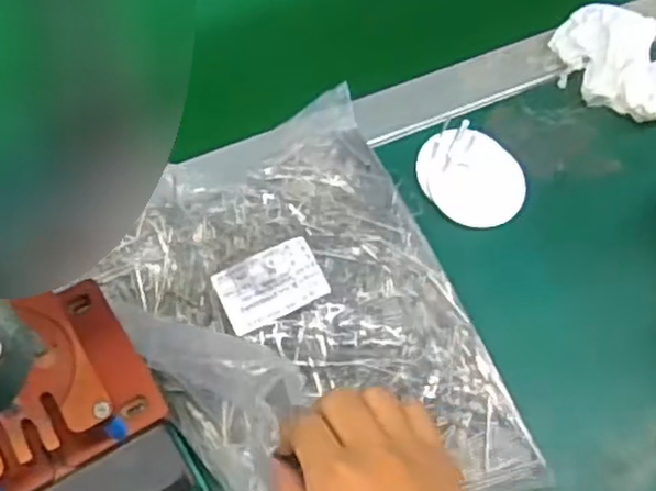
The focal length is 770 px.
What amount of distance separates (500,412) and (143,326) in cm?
20.9

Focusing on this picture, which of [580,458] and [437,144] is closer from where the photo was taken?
[580,458]

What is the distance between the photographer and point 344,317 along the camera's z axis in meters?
0.44

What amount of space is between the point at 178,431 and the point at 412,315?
0.15 m

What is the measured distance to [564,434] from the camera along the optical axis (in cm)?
44.9

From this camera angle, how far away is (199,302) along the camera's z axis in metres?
0.46

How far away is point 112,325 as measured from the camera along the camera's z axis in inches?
15.63

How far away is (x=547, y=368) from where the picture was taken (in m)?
0.47

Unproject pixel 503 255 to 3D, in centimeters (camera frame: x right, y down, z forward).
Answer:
(11.4, 0.7, 50.4)

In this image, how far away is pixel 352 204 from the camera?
486 millimetres

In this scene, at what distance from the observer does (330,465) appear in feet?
1.15

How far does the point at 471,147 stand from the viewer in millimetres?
514

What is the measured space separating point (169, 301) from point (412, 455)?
6.85 inches

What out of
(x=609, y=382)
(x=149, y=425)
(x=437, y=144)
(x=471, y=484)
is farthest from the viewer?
(x=437, y=144)

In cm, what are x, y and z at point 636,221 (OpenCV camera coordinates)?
(19.8, -1.5, 50.2)

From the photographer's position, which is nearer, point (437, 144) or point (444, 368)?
point (444, 368)

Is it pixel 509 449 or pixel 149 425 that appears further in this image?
pixel 509 449

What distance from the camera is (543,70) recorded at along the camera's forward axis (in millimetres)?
570

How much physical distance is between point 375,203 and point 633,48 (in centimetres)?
21.1

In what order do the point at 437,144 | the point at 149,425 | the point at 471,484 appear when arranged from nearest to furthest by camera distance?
the point at 149,425
the point at 471,484
the point at 437,144

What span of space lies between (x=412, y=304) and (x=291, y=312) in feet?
0.23

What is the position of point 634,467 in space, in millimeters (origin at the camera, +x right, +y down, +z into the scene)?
(173, 126, 434)

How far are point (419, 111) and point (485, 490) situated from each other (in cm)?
26.5
